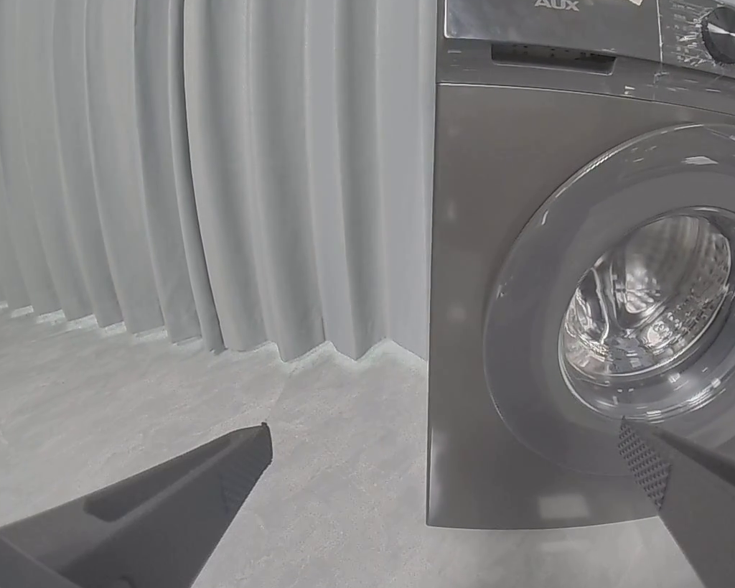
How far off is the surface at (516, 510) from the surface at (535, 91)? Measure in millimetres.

622 millimetres

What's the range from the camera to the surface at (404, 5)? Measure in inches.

26.9 inches

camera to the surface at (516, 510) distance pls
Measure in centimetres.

55.5 centimetres

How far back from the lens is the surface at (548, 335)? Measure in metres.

0.373 metres

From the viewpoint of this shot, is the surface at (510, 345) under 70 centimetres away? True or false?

true

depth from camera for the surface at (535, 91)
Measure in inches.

11.3 inches

